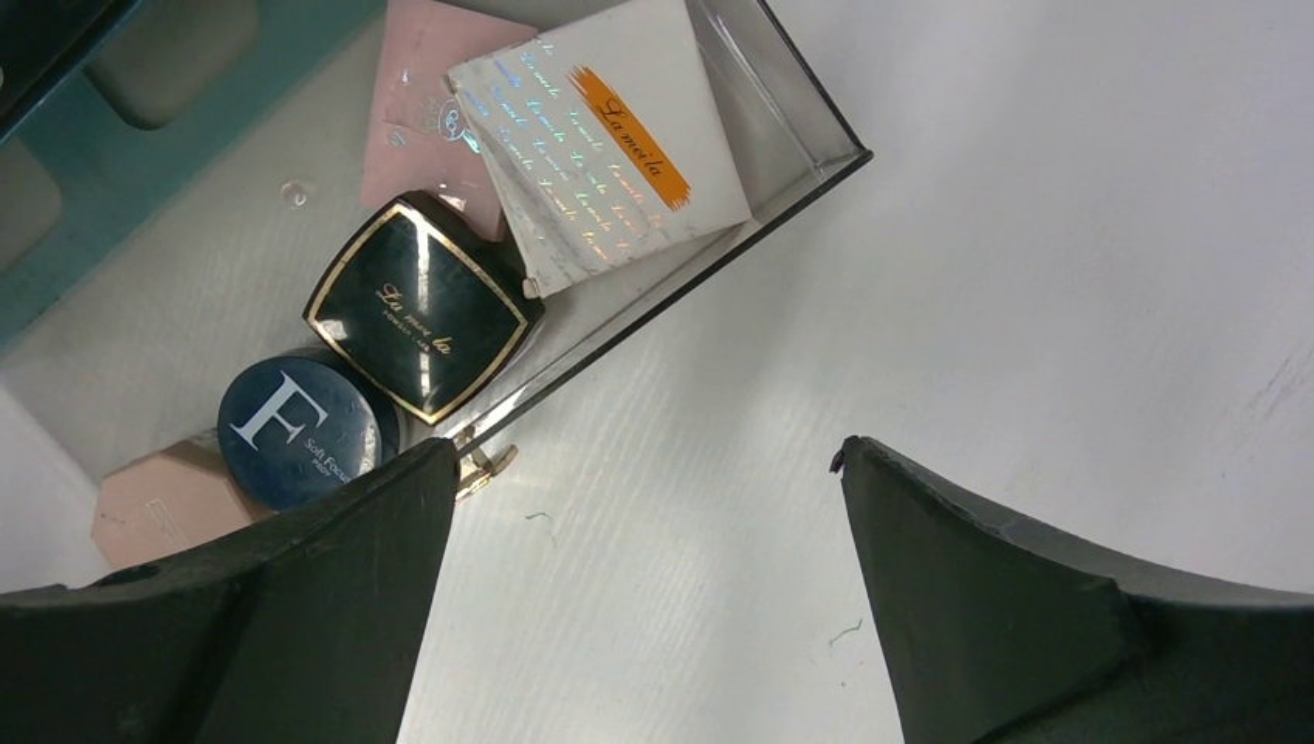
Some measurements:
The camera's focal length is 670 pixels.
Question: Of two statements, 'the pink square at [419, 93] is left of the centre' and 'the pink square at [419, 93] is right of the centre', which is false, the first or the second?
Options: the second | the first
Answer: the second

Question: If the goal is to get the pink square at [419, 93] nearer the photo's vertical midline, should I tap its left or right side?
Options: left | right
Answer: left

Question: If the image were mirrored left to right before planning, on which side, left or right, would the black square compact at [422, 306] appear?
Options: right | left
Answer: right

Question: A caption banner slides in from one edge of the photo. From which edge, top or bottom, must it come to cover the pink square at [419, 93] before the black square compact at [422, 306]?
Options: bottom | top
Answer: top

